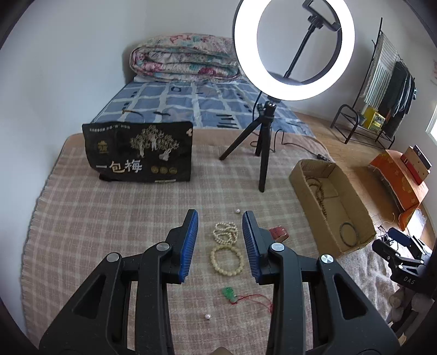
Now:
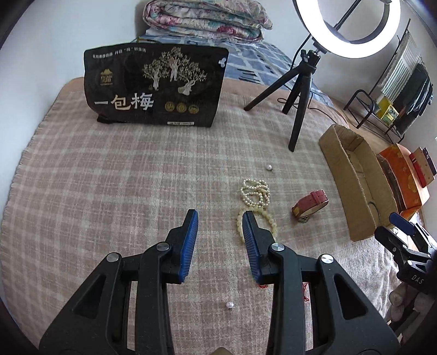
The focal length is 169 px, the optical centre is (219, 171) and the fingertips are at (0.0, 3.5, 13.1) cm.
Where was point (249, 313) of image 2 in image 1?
[224, 323]
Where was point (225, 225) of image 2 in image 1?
[202, 259]
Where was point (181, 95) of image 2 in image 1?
[162, 161]
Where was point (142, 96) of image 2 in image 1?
[132, 162]
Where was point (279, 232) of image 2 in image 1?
[245, 262]
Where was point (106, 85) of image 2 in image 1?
[104, 153]
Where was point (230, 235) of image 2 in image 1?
[205, 266]
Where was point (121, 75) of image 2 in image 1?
[114, 146]
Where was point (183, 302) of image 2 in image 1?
[173, 314]
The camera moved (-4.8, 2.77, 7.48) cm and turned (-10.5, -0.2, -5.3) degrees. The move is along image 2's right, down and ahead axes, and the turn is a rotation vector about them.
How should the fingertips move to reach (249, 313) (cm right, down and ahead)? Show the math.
Match in image 1: (224, 323)
Lens distortion: too large to triangulate
Depth by eye ~ 14.8 cm
Right of the camera ~ 3.7 cm
Down from the camera ~ 17.2 cm
From the fingertips = (right, down, depth) - fingertips = (3.7, 17.2, 14.8) - (0.0, 3.5, 13.1) = (3.7, 13.7, 1.7) cm
Between the fingers? no
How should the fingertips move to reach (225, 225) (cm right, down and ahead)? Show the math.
Match in image 1: (202, 259)
Lens distortion: too large to triangulate
Depth by eye ~ 20.8 cm
Right of the camera ~ 0.9 cm
Down from the camera ~ 6.8 cm
From the fingertips = (right, down, depth) - fingertips = (0.9, 6.8, 20.8) - (0.0, 3.5, 13.1) = (0.9, 3.3, 7.7) cm
Between the fingers? no
